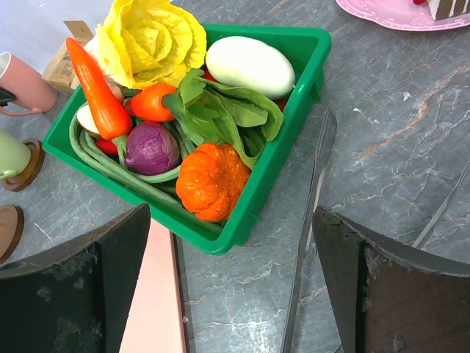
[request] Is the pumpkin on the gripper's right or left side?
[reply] left
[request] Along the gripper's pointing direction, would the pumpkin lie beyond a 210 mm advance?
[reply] no
